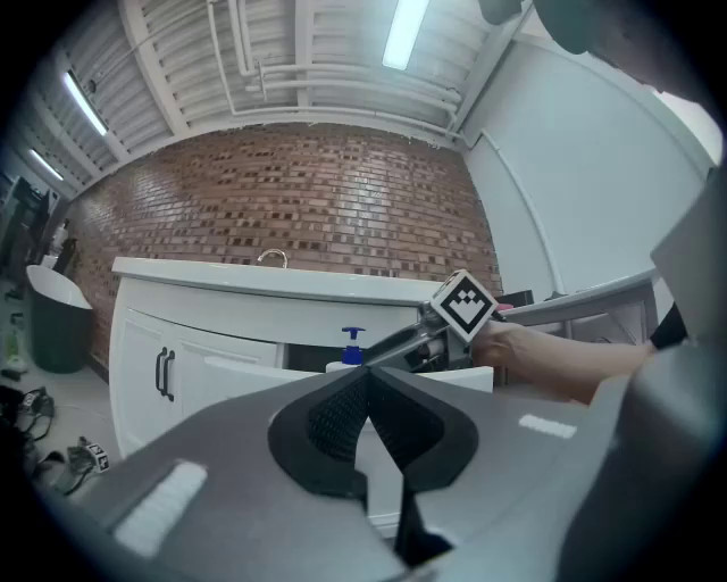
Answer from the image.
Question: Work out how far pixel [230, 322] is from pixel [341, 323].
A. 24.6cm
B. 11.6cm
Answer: A

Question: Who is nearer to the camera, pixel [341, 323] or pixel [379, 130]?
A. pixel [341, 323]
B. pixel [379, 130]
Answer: A

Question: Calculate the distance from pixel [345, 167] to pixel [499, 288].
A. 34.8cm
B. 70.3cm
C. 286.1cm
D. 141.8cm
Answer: D

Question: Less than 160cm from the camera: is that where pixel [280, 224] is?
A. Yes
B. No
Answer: A

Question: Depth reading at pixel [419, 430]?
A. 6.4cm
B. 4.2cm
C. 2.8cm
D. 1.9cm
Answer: A

